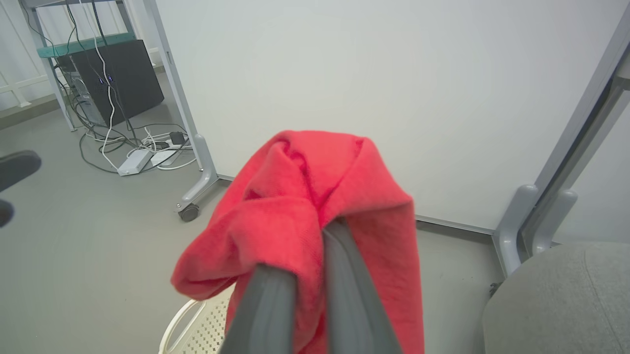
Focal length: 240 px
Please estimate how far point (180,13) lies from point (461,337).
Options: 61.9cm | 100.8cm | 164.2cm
100.8cm
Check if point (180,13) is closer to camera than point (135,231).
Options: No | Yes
Yes
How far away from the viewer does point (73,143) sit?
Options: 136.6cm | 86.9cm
136.6cm
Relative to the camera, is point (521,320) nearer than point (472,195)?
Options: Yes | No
Yes
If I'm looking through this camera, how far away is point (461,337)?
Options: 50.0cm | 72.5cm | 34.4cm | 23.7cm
50.0cm
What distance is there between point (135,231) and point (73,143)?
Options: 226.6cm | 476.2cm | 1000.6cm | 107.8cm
107.8cm
